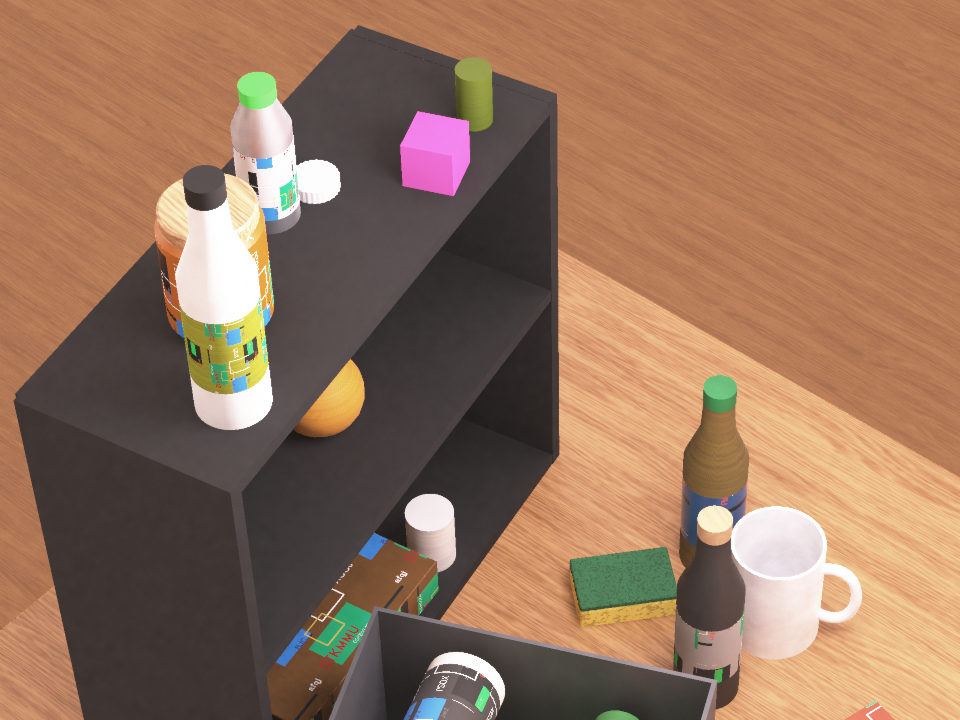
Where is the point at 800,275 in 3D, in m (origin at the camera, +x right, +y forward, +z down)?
(0.462, 3.891, -0.122)

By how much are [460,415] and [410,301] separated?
0.143m

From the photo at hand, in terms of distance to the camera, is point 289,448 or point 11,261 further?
point 11,261

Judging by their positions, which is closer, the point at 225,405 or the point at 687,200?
the point at 225,405

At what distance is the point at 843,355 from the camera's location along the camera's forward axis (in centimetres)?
377.8

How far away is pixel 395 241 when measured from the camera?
7.198 ft

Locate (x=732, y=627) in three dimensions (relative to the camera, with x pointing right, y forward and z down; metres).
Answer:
(0.220, 2.355, 0.234)

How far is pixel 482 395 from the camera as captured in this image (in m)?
2.628

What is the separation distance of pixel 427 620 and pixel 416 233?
1.113 ft

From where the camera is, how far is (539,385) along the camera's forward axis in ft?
8.438

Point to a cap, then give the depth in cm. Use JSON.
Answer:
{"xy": [317, 181], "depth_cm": 222.9}

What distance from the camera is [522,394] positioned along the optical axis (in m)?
2.595

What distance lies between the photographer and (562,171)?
4.057m

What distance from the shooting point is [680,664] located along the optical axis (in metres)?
2.406

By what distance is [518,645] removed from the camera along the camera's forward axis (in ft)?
7.491

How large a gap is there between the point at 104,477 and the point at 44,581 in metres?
1.484

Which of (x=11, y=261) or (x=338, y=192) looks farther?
(x=11, y=261)

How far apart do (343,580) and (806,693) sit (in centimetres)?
43.4
